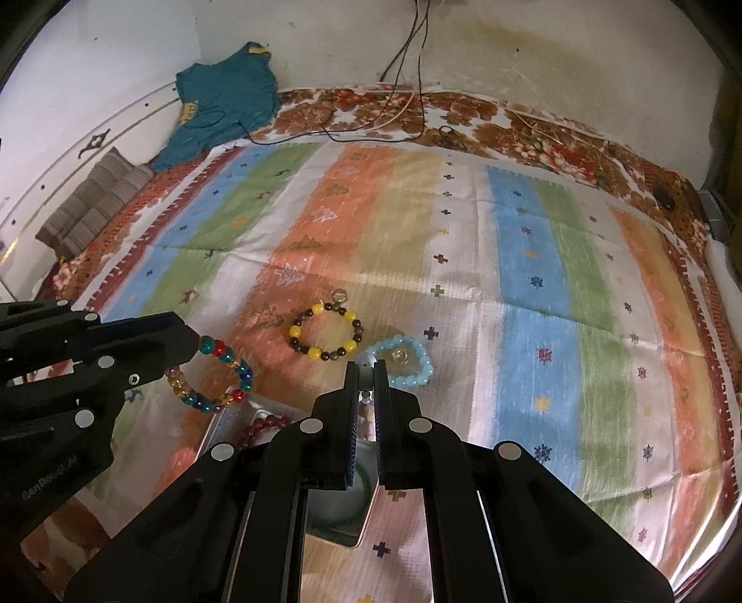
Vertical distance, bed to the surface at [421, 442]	19.3 cm
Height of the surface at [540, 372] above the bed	0.0 cm
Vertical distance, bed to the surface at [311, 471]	19.7 cm
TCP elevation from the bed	14.7 cm
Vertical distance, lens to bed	27.4 cm
